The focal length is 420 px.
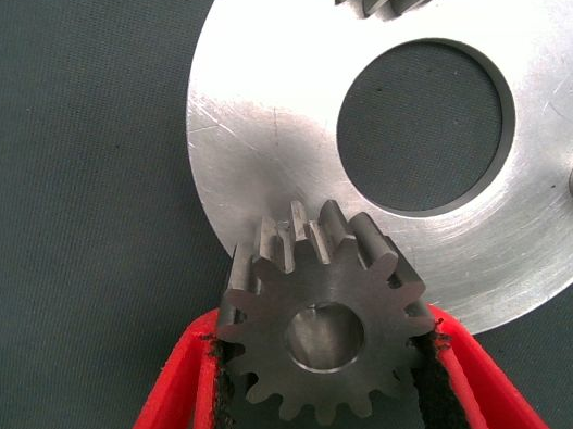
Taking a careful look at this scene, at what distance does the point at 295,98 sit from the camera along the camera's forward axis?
10.5cm

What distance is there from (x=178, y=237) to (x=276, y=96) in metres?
0.048

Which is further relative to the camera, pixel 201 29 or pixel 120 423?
pixel 120 423

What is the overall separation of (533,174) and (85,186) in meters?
0.121

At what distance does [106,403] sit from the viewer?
0.437 feet

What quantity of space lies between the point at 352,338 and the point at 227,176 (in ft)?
0.170

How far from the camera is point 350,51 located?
10.3cm

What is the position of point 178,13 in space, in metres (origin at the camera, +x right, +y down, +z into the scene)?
(-0.027, -0.050, 0.104)

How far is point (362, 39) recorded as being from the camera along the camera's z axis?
102 mm

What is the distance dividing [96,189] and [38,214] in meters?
0.019

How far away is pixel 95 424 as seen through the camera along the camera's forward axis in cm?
13.5

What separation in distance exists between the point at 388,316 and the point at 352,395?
0.019 m

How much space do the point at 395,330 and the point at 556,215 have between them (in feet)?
0.222

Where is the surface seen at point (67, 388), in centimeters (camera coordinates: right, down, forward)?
(-7.0, 5.6, 13.2)

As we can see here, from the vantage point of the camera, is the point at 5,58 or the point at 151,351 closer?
the point at 5,58

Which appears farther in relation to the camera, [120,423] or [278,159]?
[120,423]

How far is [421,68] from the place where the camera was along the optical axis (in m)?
0.109

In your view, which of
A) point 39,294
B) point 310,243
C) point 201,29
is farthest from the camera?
point 39,294

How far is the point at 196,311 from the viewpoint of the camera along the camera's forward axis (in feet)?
0.412

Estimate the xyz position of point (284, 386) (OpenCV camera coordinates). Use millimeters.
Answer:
(0, 34, 82)

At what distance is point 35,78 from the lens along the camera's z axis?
0.107 m

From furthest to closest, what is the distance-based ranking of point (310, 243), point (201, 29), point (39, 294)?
point (39, 294) → point (201, 29) → point (310, 243)

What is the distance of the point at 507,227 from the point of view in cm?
11.5
